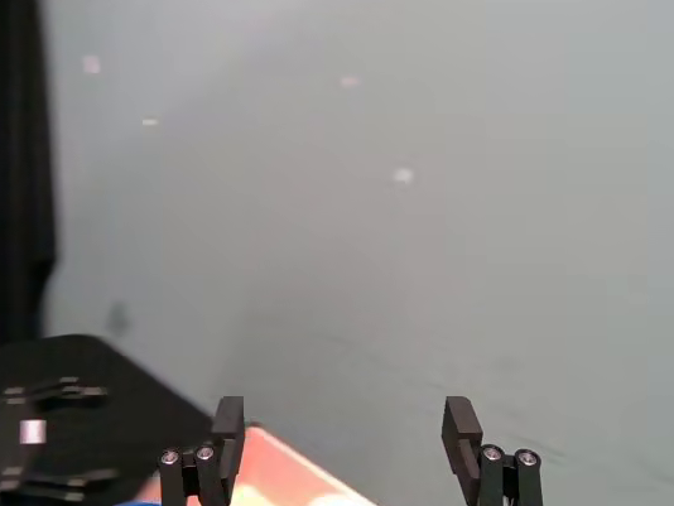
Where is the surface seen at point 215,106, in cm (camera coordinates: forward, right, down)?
(63.5, -15.7, -18.9)

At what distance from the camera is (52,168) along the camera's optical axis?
907 millimetres

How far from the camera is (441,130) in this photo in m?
0.449

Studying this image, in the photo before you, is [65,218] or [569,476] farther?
[65,218]

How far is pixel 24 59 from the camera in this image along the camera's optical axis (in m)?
0.866

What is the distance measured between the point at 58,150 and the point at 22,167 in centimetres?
7.1

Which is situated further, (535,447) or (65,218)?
(65,218)

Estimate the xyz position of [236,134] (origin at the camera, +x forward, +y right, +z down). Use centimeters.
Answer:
(61.3, -12.4, -14.7)

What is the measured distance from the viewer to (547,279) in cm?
40.2

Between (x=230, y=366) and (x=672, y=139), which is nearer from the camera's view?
(x=672, y=139)

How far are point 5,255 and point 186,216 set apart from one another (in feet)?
1.437

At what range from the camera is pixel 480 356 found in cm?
44.0

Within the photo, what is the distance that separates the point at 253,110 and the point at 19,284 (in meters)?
0.614

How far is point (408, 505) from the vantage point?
0.493m

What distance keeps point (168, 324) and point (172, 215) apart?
6.42 inches

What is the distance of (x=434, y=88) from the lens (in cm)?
45.0

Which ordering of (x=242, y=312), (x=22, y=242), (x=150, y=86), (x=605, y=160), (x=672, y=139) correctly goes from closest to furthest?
(x=672, y=139), (x=605, y=160), (x=242, y=312), (x=150, y=86), (x=22, y=242)

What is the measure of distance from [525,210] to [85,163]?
2.456 feet

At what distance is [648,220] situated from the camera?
1.174ft

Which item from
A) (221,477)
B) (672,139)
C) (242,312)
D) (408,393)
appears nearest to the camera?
(221,477)

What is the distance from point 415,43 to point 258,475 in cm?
40.6

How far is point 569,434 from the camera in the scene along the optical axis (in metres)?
0.399

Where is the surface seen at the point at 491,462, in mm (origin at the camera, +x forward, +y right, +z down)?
(142, 44, 60)
